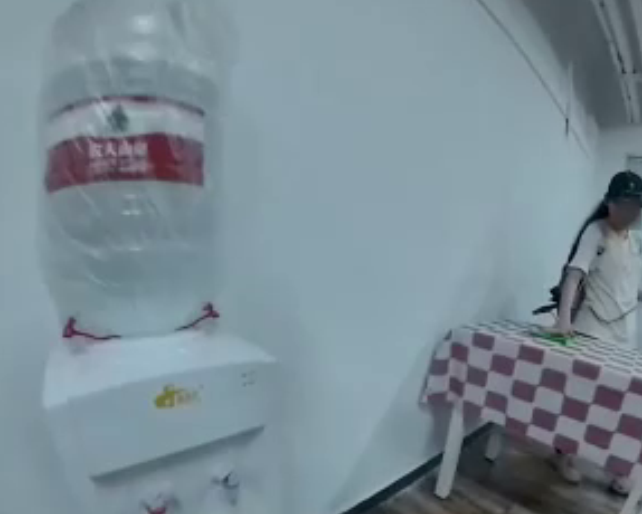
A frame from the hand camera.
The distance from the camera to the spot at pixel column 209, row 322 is 48 cm.
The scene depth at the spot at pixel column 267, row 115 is 72 cm.
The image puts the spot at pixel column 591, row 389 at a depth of 73 cm.
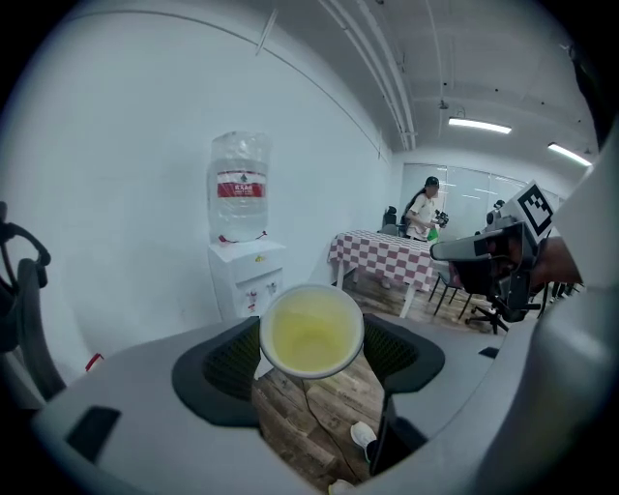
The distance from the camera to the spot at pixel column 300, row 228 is 109 cm.
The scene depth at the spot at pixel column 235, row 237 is 56 cm.
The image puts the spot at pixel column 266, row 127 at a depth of 68 cm.
